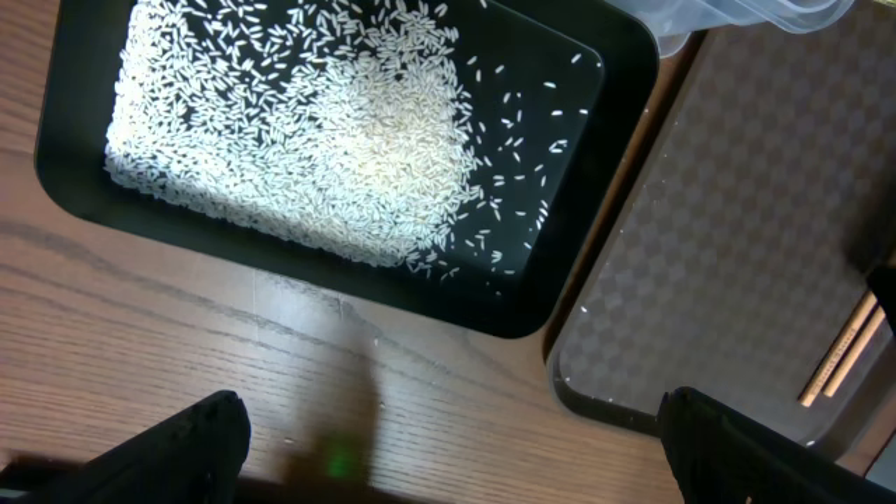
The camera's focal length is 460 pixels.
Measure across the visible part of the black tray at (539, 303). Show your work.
Actual size ≈ 27.8 cm
Opposite edges: (54, 34), (608, 185)
Apparent size = sqrt((608 - 54)^2 + (185 - 34)^2) = 574 px
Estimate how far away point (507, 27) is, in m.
0.257
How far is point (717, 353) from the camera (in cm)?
34.9
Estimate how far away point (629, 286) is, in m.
0.319
